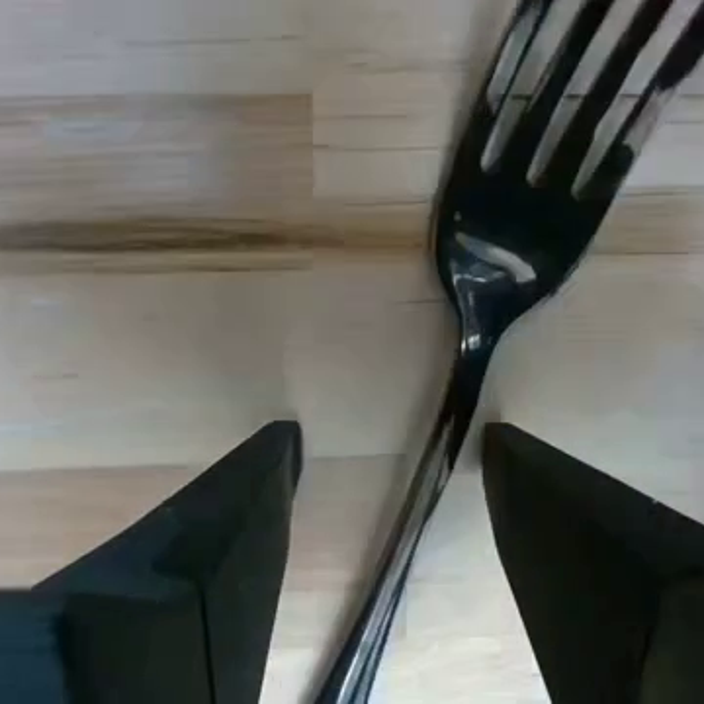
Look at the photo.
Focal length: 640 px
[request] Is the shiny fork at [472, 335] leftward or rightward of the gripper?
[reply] right
